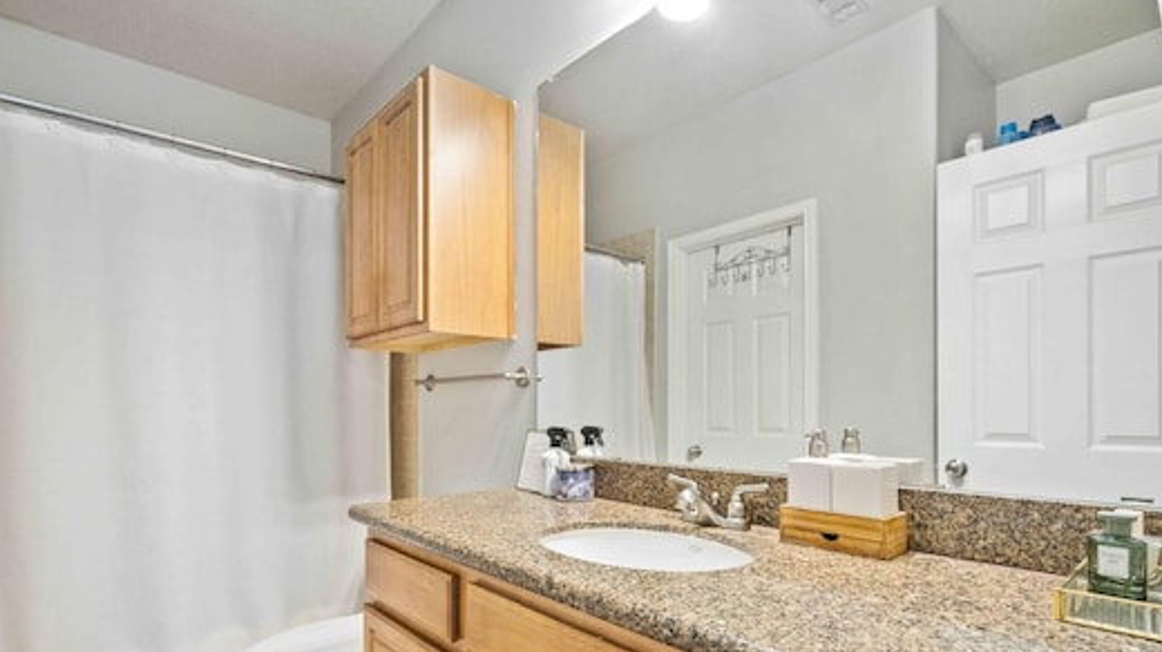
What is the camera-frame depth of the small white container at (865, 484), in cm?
94.7
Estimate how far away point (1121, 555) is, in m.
0.663
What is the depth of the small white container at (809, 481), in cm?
101.3
